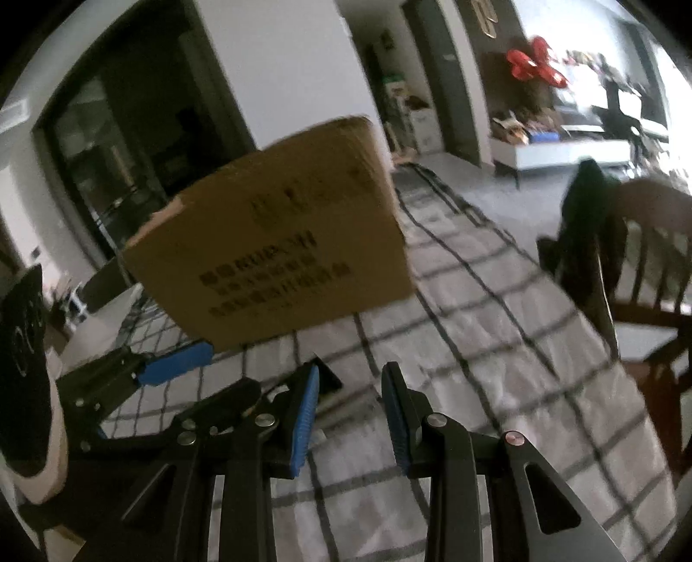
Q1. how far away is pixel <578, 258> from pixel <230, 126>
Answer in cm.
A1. 148.9 cm

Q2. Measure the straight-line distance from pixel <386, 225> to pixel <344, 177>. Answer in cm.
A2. 4.7 cm

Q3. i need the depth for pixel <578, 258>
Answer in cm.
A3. 23.8 cm

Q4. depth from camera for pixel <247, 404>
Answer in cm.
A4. 12.7 cm

